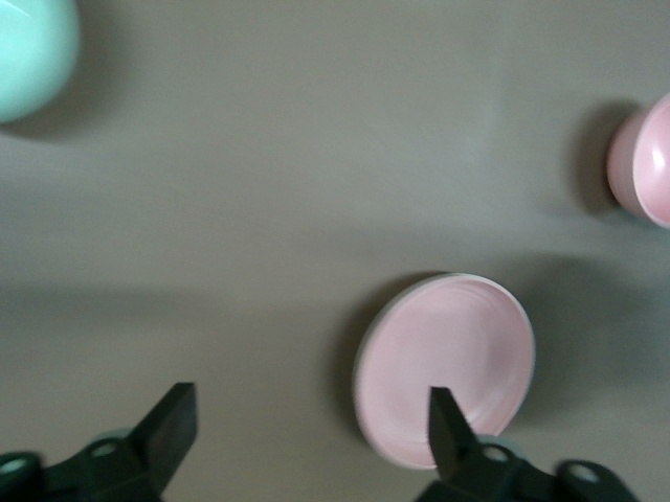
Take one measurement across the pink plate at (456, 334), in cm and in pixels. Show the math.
Physical size ≈ 19.4 cm
Edges: (355, 411), (529, 322)
Apparent size = √((529 - 355)² + (411 - 322)²) = 195 px
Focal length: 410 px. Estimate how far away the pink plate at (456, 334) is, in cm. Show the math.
Distance from the camera = focal length × physical size / apparent size = 410 × 19.4 / 195 = 40.8 cm
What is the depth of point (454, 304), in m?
0.40
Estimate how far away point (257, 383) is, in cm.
37.6
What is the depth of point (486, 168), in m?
0.40
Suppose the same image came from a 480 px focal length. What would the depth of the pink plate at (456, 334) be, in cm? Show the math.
Distance from the camera = focal length × physical size / apparent size = 480 × 19.4 / 195 = 47.8 cm
